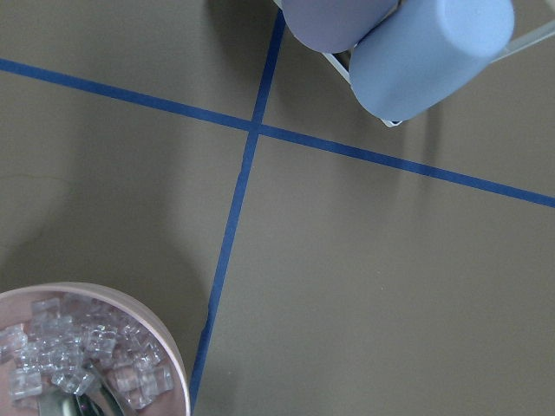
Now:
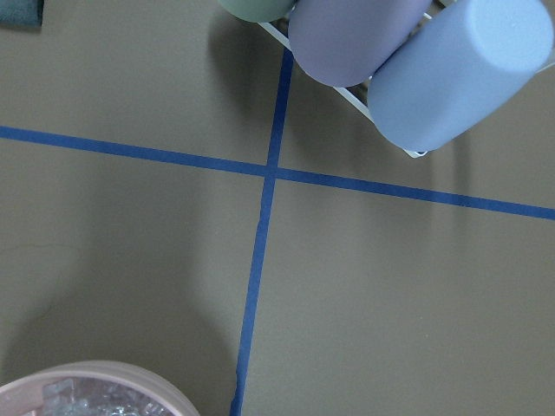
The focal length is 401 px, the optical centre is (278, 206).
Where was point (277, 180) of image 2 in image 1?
[260, 136]
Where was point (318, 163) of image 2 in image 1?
[300, 123]
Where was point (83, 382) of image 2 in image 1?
[69, 302]
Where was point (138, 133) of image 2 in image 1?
[131, 77]
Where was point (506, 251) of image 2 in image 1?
[461, 221]
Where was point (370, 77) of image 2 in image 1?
[355, 45]
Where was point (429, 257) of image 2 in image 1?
[392, 220]
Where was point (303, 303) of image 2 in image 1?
[274, 251]
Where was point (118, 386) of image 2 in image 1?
[100, 308]
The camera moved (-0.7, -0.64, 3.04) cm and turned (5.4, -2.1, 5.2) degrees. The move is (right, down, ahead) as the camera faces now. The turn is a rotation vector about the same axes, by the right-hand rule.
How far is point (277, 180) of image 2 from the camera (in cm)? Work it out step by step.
Match in image 1: (260, 136)
Lens distortion: small
Corrected for the turn = (260, 136) rotated by (-5.4, 2.1, -5.2) degrees = (270, 176)
Parallax in x = 270 - 277 = -7 px, too small to triangulate
Depth ~ 35.9 cm
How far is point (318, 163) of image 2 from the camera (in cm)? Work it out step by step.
Match in image 1: (300, 123)
Lens distortion: small
Corrected for the turn = (300, 123) rotated by (-5.4, 2.1, -5.2) degrees = (308, 159)
Parallax in x = 308 - 318 = -10 px
Pixels from centre = 308 - 278 = 30 px
Depth = (focal length * move right - pixels from centre * move ahead) / parallax = (401 * (-0.7) - 30 * 3.04) / (-10) = (-280.7 - 91.2) / (-10) = -371.9 / (-10) = 37.2 cm
